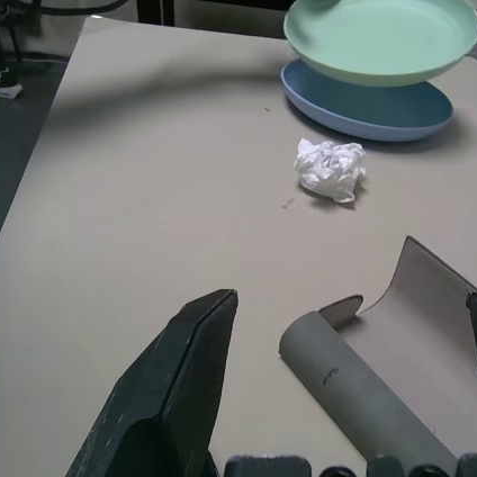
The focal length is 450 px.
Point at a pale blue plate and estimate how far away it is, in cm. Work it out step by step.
Location: (367, 107)
Opposite edges: (285, 90), (447, 120)
Span in pixels = sqrt((447 - 285)^2 + (120 - 90)^2) = 165 px
Physical span: about 16.9 cm
Distance = focal length * physical span / span in pixels = 450 * 16.9 / 165 = 46.1 cm
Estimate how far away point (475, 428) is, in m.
0.222
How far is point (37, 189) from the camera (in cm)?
29.6
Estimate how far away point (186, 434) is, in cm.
8.4
